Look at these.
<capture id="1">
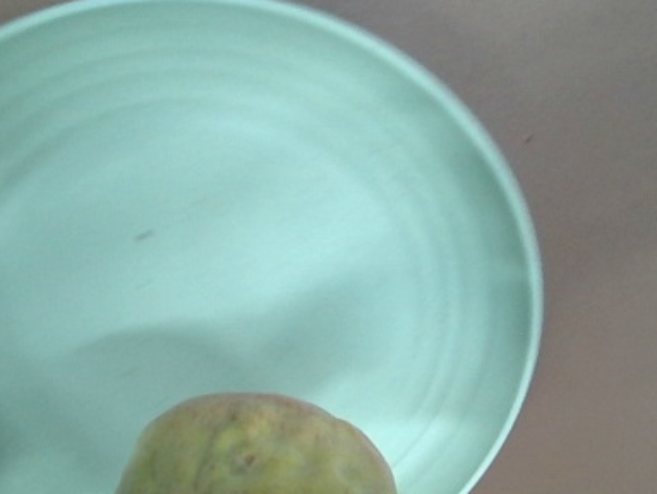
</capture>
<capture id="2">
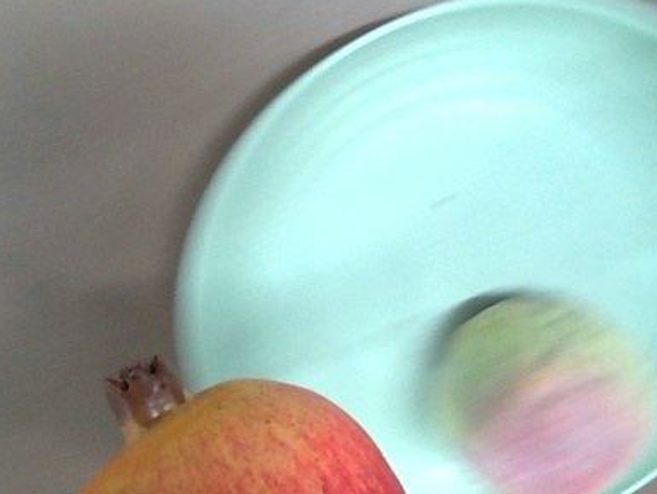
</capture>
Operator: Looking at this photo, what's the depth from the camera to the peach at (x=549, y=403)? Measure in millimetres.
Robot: Approx. 253 millimetres.
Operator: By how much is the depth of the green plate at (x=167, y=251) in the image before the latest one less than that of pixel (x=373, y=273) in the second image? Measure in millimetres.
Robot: 48 millimetres.
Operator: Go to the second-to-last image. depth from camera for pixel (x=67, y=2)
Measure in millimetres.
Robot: Approx. 188 millimetres.
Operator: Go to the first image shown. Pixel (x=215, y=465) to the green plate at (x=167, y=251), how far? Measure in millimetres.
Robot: Approx. 95 millimetres.
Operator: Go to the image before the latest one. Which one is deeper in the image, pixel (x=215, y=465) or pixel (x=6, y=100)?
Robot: Pixel (x=6, y=100).
